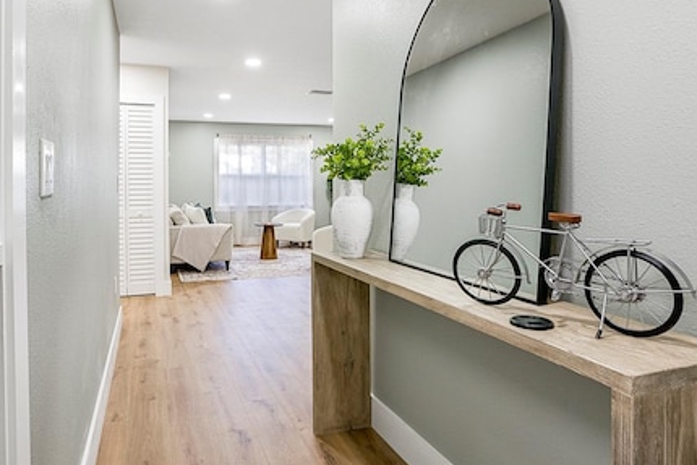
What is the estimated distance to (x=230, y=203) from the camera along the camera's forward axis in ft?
30.0

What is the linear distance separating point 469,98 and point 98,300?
1875 mm

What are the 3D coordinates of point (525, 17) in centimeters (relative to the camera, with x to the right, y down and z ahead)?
(48, -60, 137)

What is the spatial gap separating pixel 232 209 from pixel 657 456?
8747mm

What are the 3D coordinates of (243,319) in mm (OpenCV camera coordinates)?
(-903, 736, 4108)

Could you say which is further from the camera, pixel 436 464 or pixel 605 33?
pixel 436 464

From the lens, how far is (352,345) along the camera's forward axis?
7.66ft

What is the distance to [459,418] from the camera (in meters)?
1.80

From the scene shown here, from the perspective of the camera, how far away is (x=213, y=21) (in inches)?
129

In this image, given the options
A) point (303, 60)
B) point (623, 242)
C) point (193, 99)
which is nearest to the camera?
point (623, 242)

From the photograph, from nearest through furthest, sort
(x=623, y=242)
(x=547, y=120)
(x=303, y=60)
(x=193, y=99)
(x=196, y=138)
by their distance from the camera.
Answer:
(x=623, y=242) → (x=547, y=120) → (x=303, y=60) → (x=193, y=99) → (x=196, y=138)

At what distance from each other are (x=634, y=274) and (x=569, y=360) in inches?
10.0

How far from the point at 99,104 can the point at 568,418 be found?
2245 millimetres

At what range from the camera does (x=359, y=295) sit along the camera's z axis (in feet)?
7.65

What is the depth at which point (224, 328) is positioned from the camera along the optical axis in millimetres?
3859

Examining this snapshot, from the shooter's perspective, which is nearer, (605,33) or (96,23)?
(605,33)

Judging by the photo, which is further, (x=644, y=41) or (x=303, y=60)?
(x=303, y=60)

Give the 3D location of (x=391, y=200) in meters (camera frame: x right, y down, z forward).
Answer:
(0.17, -0.14, 2.07)

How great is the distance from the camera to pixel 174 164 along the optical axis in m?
8.75

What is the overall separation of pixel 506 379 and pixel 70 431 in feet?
4.36

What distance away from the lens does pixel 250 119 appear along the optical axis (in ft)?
27.7

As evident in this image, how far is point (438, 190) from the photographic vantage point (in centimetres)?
172

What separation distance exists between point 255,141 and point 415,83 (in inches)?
307
